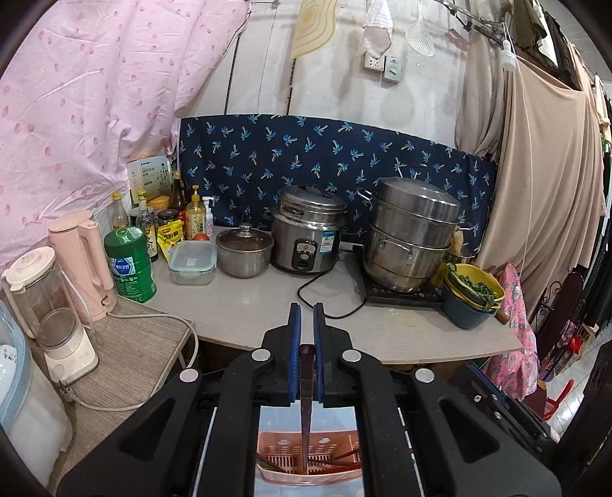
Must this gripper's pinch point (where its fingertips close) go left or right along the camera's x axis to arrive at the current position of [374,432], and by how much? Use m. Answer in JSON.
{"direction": "right", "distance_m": 0.017}

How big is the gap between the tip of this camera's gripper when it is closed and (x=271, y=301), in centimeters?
54.3

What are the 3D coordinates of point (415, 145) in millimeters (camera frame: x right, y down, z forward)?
(444, -418, 826)

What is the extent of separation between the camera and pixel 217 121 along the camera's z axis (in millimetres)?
824

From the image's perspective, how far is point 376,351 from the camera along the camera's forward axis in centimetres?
52.1

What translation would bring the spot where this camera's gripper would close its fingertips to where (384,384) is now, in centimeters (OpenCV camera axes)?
(2.5, 0.8, -6.8)

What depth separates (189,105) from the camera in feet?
2.841

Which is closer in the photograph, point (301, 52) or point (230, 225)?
point (301, 52)

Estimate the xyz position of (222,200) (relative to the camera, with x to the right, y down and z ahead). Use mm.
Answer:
(-385, -219, 1016)

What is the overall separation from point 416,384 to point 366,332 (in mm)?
570

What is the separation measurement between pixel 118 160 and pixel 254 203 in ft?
2.006

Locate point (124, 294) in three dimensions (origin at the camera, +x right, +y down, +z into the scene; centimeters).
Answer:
(-49.2, 12.6, 48.5)

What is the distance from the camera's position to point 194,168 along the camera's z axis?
3.023 feet

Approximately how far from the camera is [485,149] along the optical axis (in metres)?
0.791

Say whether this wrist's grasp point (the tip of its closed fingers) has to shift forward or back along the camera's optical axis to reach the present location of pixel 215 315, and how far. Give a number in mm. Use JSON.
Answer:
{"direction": "forward", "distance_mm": 427}

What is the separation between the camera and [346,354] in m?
0.079

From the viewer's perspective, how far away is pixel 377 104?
86.8 centimetres

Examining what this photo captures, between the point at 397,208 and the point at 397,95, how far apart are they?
0.646m

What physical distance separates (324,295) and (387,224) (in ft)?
0.932

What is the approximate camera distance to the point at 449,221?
1.914ft

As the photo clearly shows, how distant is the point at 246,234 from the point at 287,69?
75.4 centimetres

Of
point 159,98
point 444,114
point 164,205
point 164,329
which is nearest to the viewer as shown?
point 164,329

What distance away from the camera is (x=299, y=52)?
625 mm

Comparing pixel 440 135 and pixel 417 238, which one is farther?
pixel 440 135

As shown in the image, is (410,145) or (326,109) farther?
(326,109)

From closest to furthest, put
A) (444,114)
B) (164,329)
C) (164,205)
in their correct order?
(164,329) < (164,205) < (444,114)

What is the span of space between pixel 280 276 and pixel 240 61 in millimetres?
970
